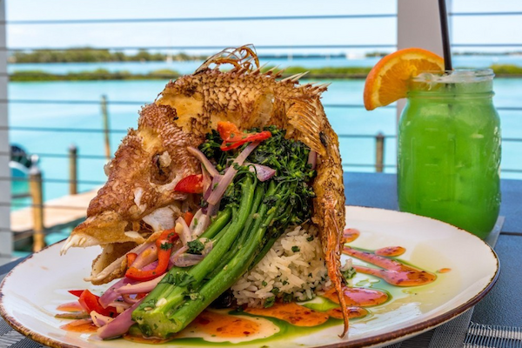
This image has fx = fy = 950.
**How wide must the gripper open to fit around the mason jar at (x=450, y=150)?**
77 mm

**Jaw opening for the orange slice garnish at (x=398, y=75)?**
32 mm

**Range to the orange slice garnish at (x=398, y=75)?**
738 mm

